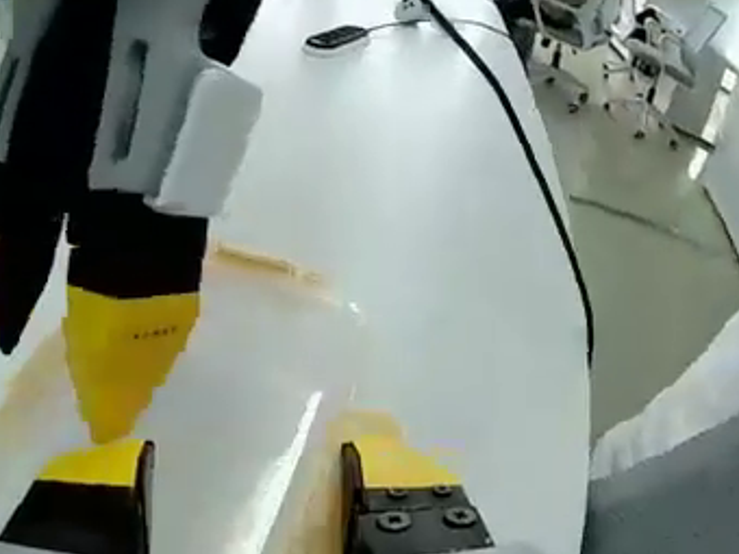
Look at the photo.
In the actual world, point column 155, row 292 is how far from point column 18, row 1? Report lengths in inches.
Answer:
Around 4.1 in.
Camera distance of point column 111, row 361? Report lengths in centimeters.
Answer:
Around 9.5 cm.
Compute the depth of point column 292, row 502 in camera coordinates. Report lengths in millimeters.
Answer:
Around 189 mm.
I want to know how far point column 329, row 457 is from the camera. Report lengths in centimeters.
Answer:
Around 20.7 cm.
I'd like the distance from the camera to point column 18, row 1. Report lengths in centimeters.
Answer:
Around 9.1 cm.
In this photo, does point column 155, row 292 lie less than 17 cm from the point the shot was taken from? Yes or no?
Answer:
Yes.
